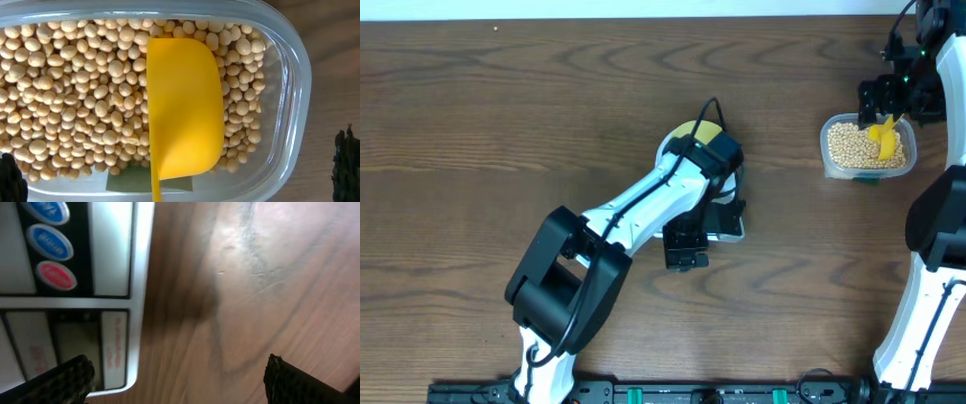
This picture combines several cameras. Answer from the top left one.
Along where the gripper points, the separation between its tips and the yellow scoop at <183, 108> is 4.1 cm.
